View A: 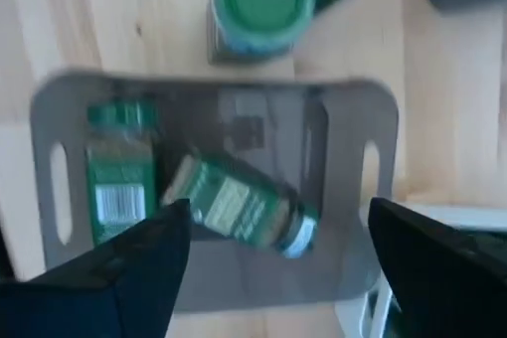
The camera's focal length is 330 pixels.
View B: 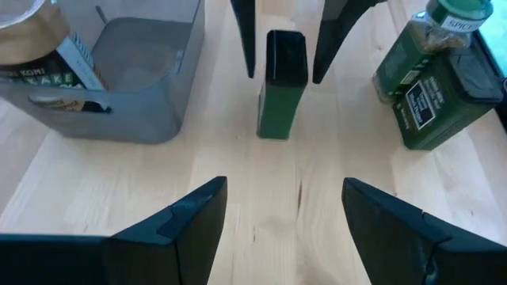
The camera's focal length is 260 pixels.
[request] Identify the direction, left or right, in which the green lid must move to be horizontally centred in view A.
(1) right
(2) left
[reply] (1) right
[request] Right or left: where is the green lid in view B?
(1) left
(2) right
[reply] (2) right
